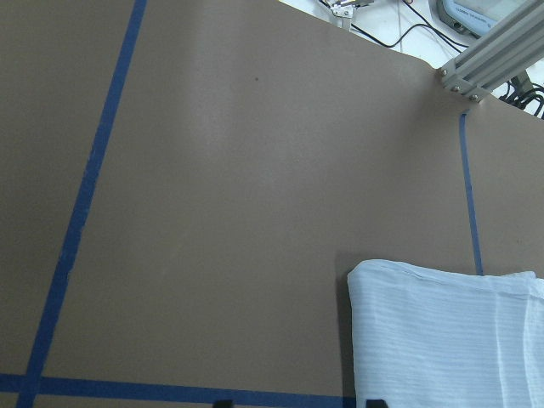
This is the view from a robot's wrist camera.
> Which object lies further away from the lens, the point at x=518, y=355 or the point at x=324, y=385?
the point at x=518, y=355
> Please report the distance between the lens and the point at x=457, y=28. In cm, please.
76.4 centimetres
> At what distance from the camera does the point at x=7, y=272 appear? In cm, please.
25.3 centimetres
